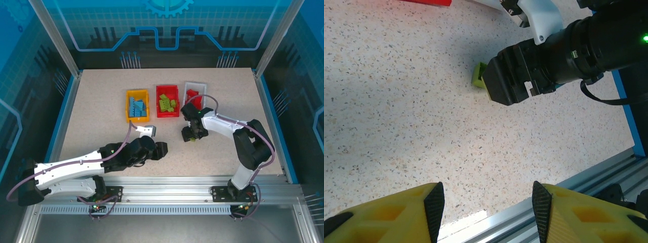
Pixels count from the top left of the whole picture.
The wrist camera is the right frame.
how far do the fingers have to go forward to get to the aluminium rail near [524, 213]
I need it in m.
0.142 m

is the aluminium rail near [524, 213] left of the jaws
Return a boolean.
False

